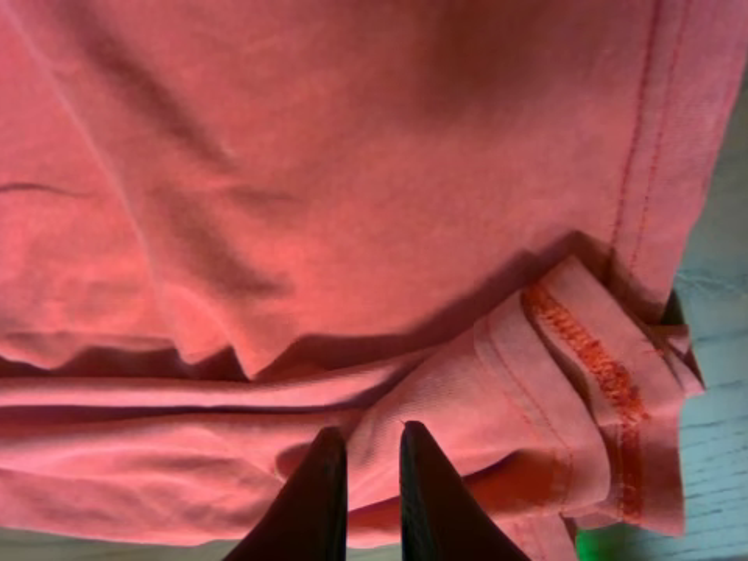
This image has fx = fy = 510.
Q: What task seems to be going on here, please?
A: Handling or folding a piece of fabric
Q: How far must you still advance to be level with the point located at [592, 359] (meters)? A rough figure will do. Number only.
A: 0.05
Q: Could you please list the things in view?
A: Red cloth, dark gripper tips, greyish surface, small bright green patch
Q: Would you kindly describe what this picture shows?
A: A rumpled red cloth with stitched edges lies on a greyish surface, with two dark pointed gripper tips over it at the bottom and a bit of bright green near the lower right.
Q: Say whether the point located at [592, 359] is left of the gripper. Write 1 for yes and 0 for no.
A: 0
